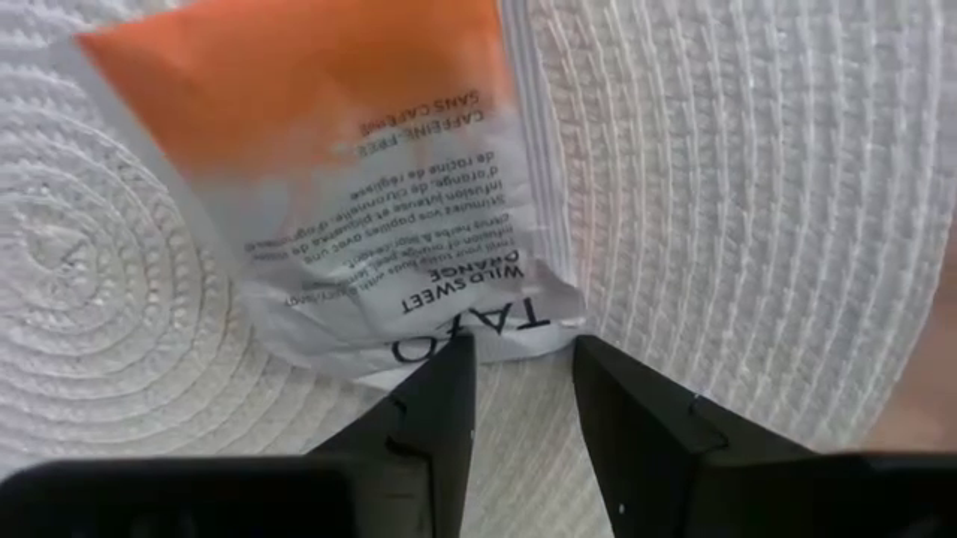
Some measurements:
- jaw alignment to the orange-and-white sachet at pixel (359, 178) (cm): 3.7 left, then 3.9 up
